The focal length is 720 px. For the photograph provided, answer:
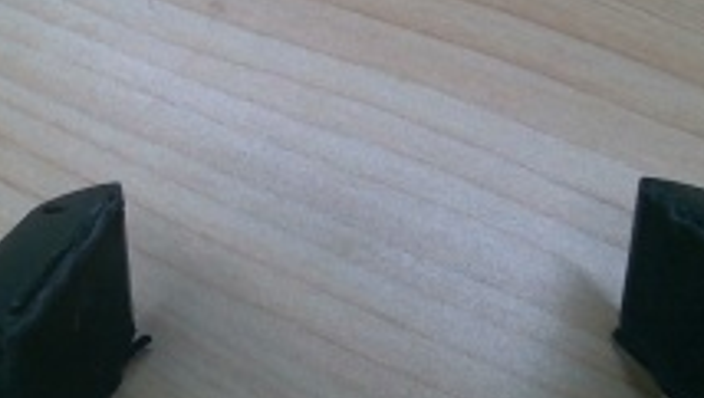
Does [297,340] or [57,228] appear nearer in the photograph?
[57,228]

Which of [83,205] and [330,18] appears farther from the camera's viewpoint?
[330,18]

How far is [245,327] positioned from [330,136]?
0.118 feet

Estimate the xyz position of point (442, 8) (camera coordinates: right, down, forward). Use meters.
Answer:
(0.017, -0.037, 0.137)

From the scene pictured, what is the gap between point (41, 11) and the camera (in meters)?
0.132

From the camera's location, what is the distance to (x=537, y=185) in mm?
120

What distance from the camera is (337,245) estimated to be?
11.3 cm

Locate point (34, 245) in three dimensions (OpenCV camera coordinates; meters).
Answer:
(-0.033, 0.005, 0.073)

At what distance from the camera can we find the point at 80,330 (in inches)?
2.89

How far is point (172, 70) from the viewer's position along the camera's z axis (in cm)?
12.7

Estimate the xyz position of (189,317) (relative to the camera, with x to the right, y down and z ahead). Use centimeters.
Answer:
(-2.4, 1.8, 10.7)

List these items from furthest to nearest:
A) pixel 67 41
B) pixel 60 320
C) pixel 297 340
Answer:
pixel 67 41
pixel 297 340
pixel 60 320

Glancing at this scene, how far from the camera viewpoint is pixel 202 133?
12.2cm

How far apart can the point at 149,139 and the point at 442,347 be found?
0.059 meters

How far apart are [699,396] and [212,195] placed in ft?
0.242

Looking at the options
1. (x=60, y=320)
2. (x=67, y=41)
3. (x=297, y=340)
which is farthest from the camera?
(x=67, y=41)

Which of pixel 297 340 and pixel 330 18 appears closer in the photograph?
pixel 297 340

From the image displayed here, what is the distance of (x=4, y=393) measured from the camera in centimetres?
6.0

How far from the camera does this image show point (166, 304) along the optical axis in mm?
107

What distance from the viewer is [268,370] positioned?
0.340 ft

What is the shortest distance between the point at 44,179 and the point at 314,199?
1.76 inches

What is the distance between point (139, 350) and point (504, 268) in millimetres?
57

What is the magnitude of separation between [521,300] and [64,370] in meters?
0.068
